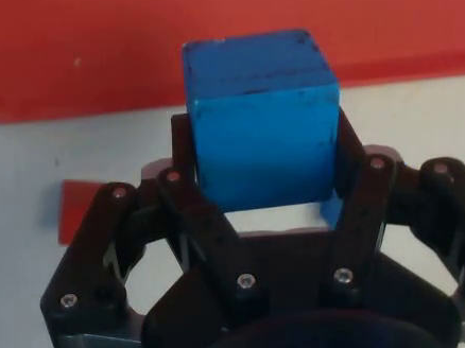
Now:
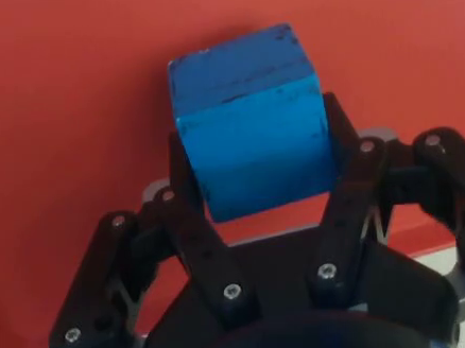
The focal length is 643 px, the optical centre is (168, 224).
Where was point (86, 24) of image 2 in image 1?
out of view
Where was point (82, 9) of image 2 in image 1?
out of view
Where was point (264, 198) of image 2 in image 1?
moved
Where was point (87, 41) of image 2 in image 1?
out of view
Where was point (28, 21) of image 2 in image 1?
out of view
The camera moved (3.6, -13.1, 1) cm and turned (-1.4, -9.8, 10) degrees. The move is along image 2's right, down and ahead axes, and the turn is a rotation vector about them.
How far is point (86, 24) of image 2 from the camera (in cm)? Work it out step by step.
Same point in image 1: out of view, so can't triangulate
Estimated depth ≈ 27.0 cm
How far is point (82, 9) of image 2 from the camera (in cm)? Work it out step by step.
Same point in image 1: out of view, so can't triangulate
Estimated depth ≈ 26.7 cm
